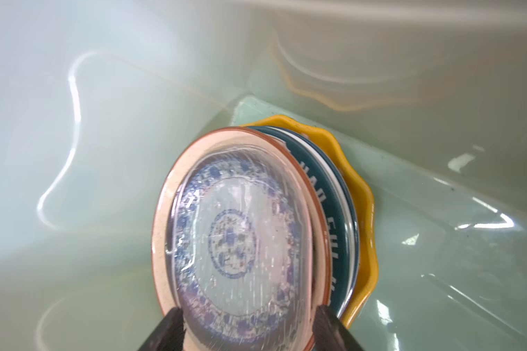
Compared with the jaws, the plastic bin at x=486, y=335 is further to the right in the image.
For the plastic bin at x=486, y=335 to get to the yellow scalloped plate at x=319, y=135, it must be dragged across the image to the left.
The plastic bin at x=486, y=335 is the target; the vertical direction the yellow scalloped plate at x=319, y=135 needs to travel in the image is down.
